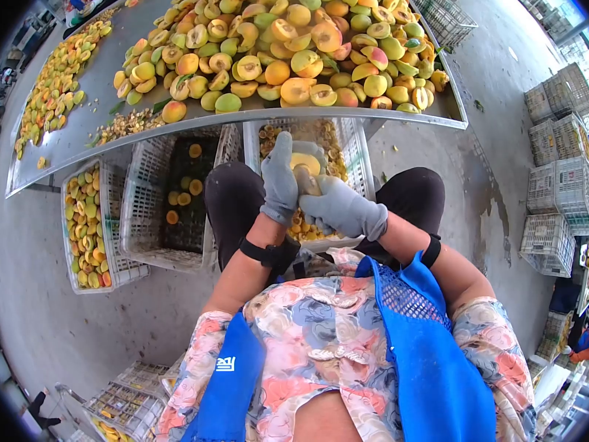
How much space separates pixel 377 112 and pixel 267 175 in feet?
1.016

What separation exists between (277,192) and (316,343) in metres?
0.225

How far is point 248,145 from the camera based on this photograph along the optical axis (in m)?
0.627

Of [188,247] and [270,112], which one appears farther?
[188,247]

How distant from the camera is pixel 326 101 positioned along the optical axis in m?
0.449

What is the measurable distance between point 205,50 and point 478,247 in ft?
4.780

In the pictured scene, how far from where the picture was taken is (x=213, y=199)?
409mm

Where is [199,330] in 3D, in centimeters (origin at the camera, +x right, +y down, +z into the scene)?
(-14.3, 16.3, 28.8)

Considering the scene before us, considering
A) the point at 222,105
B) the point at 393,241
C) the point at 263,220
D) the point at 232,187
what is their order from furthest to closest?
the point at 222,105 → the point at 232,187 → the point at 263,220 → the point at 393,241

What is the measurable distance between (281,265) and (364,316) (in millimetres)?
208

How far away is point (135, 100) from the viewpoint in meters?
0.485

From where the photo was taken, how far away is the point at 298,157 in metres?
0.349

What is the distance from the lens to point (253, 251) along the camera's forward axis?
358 millimetres

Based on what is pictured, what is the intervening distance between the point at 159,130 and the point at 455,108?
82.0 cm

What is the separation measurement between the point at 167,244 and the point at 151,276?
19.7 centimetres

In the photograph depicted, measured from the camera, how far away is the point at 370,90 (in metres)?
0.432

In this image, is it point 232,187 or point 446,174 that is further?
point 446,174

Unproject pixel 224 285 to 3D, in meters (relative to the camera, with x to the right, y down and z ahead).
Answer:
(-0.113, 0.103, 0.340)

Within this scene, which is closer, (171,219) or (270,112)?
(270,112)

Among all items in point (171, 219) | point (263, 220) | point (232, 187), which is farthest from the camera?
point (171, 219)

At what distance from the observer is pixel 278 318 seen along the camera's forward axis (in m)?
0.248

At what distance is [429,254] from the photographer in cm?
28.0

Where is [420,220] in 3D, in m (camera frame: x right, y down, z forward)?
(0.258, 0.000, 0.414)
